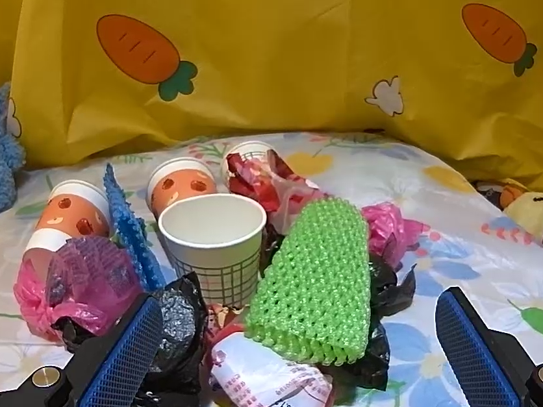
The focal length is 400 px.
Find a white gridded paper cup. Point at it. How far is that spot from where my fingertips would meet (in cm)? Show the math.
Where the fingertips would meet: pixel (298, 297), depth ~ 13.1 cm
White gridded paper cup: pixel (212, 235), depth ~ 24.1 cm
Ahead = object depth - fingertip depth = 24.1 - 13.1 = 11.0 cm
Right of the fingertips ~ -5.4 cm
Down from the fingertips ~ -0.9 cm
Total distance = sqrt(ahead**2 + right**2 + down**2) = sqrt(11.0**2 + (-5.4)**2 + (-0.9)**2) = 12.3 cm
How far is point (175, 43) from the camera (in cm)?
51.0
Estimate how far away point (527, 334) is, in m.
0.247
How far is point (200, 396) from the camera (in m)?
0.202
